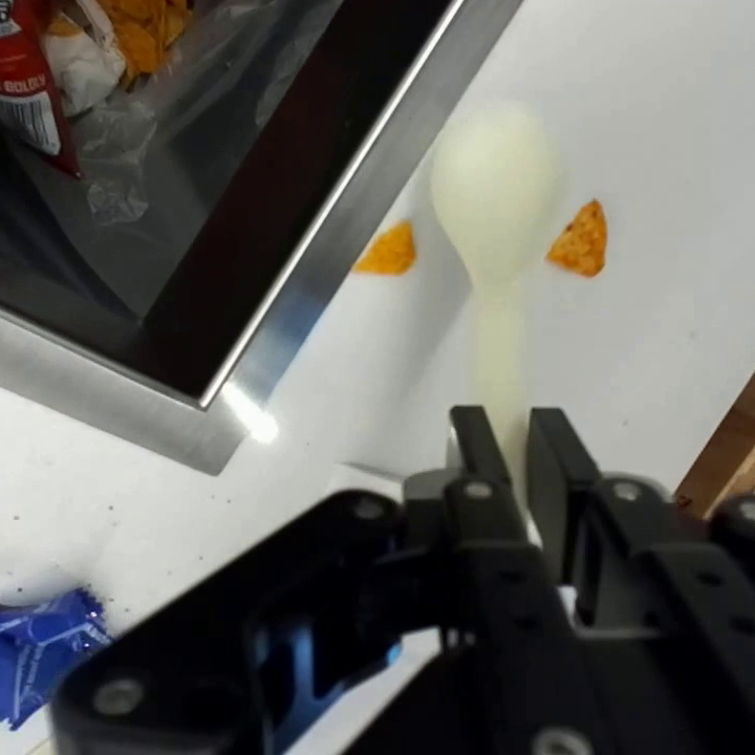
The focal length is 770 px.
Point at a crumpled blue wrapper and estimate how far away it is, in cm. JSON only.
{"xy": [34, 639], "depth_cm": 21.6}
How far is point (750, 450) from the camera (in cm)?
44.8
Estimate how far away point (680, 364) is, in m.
0.315
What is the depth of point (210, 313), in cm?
23.8
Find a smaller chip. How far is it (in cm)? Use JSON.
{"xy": [387, 250], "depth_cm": 23.1}
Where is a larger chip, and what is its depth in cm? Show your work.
Pixel: (581, 241)
Edges: (566, 270), (605, 220)
Apparent size = sqrt((605 - 566)^2 + (270 - 220)^2) = 63 px
Real size: about 2.2 cm
Depth = focal length * real size / apparent size = 770 * 2.2 / 63 = 26.9 cm
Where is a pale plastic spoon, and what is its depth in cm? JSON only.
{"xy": [497, 190], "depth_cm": 19.8}
